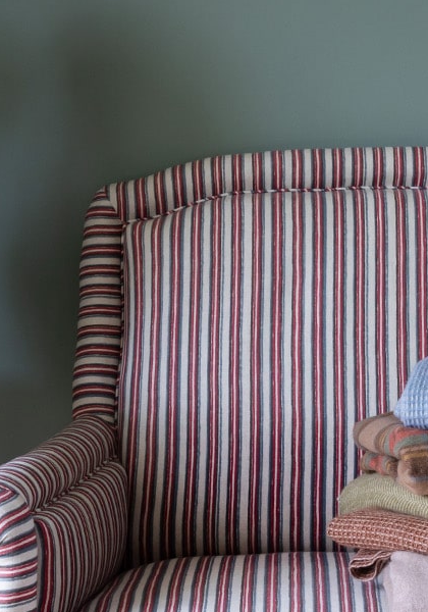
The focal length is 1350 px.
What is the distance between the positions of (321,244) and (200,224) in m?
0.20

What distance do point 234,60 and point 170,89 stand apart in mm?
125

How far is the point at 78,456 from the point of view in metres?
1.94

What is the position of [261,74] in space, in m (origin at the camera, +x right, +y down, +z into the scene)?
(0.08, -0.41, 2.37)

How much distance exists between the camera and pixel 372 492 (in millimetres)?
1859

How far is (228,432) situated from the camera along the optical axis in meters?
2.12

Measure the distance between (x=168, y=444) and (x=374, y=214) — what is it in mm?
496

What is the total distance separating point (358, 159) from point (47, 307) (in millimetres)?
621

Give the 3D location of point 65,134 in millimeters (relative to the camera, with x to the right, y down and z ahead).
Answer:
(-266, -308, 2396)

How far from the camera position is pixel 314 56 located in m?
2.37

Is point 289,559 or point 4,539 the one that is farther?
point 289,559

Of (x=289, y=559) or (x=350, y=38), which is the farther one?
(x=350, y=38)

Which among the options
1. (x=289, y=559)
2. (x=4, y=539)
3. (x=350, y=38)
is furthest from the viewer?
(x=350, y=38)

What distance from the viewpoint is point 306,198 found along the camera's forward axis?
7.27 ft

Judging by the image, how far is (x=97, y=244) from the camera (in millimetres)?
2207

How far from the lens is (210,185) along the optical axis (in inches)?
88.1

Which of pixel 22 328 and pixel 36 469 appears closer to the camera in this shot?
pixel 36 469

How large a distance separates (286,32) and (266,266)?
0.46 m

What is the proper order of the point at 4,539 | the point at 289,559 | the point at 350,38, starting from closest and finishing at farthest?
the point at 4,539 → the point at 289,559 → the point at 350,38

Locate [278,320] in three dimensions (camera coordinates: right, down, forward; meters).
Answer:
(0.10, 0.02, 2.15)

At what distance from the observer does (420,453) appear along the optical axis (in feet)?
5.72

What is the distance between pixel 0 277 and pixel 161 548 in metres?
0.61

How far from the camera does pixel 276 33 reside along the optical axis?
92.9 inches
